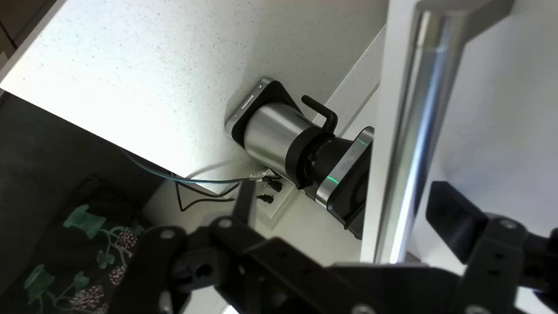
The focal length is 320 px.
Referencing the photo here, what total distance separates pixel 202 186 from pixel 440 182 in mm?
677

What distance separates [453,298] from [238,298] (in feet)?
0.209

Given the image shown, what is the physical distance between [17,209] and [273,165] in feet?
2.382

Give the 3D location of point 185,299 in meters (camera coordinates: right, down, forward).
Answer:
(-0.033, 0.049, 0.111)

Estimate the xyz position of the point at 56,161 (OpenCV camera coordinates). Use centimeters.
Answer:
(-61.3, 0.8, 87.4)

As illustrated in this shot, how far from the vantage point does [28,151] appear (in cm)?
82.2

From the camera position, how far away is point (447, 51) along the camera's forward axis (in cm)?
8.8

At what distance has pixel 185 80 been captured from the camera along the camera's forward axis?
2.028 ft

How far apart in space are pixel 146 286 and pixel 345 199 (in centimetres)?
49.6

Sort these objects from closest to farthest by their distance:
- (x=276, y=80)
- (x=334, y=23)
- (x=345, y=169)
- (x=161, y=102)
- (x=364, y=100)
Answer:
1. (x=345, y=169)
2. (x=161, y=102)
3. (x=276, y=80)
4. (x=334, y=23)
5. (x=364, y=100)

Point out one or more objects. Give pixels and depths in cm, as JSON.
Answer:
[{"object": "bar handle", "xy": [413, 152], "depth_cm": 11.2}]

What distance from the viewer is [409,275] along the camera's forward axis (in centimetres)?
9.3

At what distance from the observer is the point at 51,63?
0.468 metres

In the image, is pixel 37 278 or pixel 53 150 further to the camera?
pixel 37 278

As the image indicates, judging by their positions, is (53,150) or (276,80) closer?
(276,80)

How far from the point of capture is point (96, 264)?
0.902m

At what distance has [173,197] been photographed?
3.597 feet

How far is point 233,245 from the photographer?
0.103 meters
